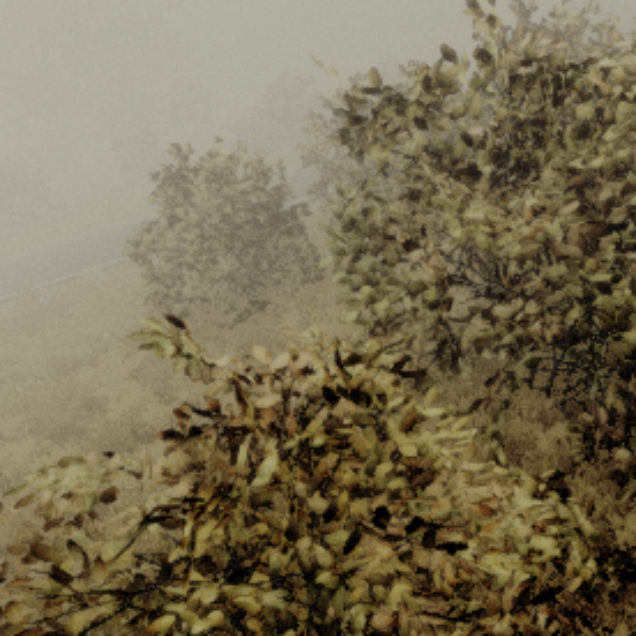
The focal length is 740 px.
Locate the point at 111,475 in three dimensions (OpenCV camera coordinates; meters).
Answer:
(-0.77, 0.59, 3.13)

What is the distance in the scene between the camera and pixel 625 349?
4.55 metres

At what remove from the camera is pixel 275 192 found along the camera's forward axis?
1234 cm

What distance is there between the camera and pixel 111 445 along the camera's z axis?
31.4 feet

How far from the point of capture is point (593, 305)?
15.6ft

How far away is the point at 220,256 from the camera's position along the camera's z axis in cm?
1203

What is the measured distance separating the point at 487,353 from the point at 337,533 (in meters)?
5.70

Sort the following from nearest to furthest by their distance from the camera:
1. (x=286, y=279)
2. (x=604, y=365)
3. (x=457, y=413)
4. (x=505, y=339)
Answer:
(x=505, y=339) < (x=604, y=365) < (x=457, y=413) < (x=286, y=279)

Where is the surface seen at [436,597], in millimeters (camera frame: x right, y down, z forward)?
(678, 1511, 4125)

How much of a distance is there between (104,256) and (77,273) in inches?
41.8

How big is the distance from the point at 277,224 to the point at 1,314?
9.08 m

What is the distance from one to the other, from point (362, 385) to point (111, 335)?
11182mm

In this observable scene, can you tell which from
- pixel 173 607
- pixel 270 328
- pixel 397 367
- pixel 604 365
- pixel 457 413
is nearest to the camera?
pixel 173 607

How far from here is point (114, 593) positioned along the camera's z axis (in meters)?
2.76

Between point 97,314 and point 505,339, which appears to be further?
point 97,314

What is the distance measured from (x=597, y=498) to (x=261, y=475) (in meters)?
3.72

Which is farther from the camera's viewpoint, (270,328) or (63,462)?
(270,328)

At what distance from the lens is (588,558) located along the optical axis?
11.4 feet

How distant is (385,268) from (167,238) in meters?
6.59

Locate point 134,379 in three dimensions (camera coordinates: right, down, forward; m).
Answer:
(-2.44, 0.79, 11.06)

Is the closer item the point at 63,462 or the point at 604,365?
the point at 63,462
